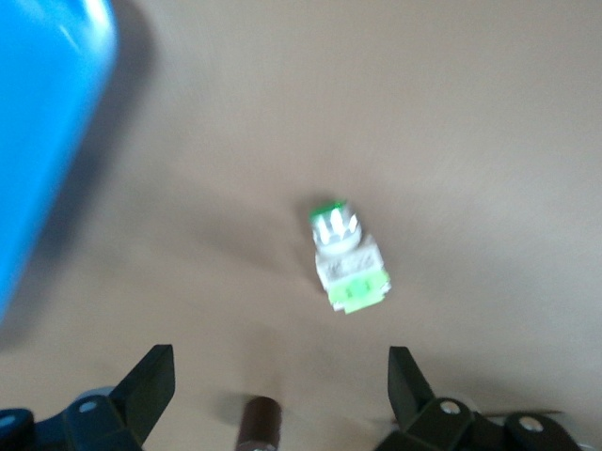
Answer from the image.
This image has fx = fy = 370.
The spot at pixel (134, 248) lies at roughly 0.238 meters from the camera.
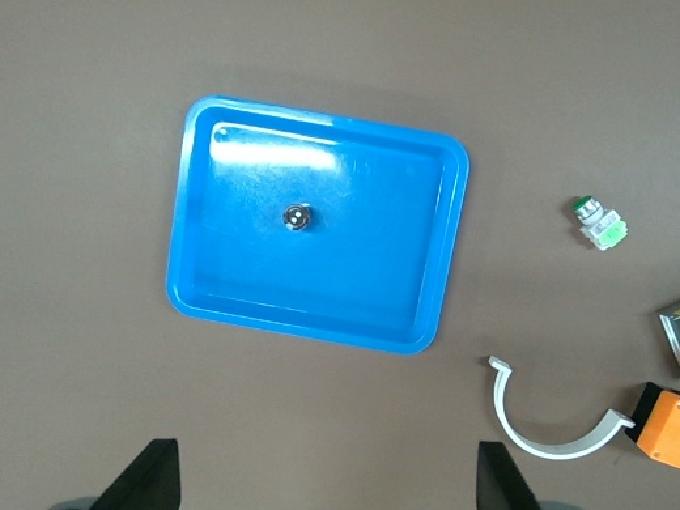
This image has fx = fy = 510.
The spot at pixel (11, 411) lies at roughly 0.684 meters from the camera.
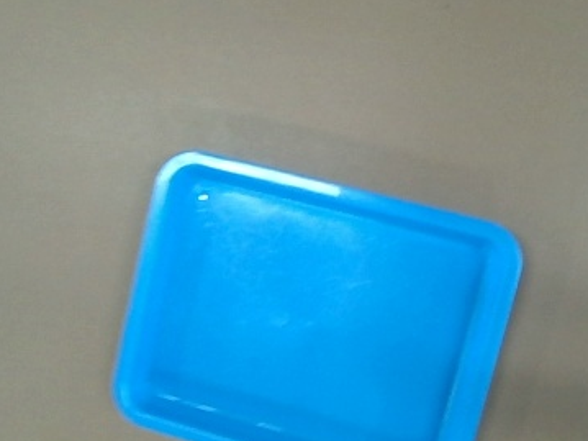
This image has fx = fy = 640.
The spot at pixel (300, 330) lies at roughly 0.596 meters from the camera.
